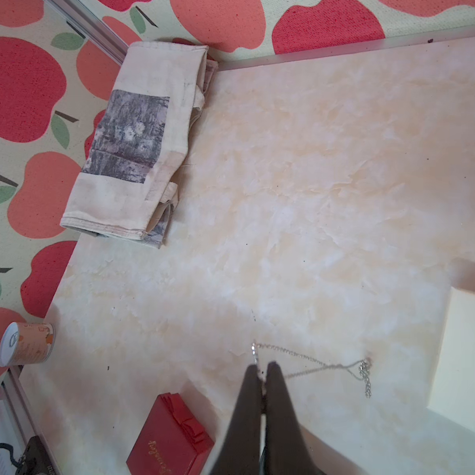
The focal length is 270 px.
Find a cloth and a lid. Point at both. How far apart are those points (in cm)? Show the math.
Cloth: pixel (122, 198), depth ≈ 44.9 cm
Lid: pixel (9, 342), depth ≈ 51.2 cm
Gap across the image ≈ 35.6 cm
Depth gap = 51.2 - 44.9 = 6.3 cm
Distance = √(gap across the image² + depth gap²) = √(35.6² + 6.3²) = 36.2 cm
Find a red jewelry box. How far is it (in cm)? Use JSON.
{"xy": [172, 446], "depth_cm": 29.7}
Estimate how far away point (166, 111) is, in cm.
48.1
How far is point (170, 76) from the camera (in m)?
0.484
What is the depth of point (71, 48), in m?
0.572
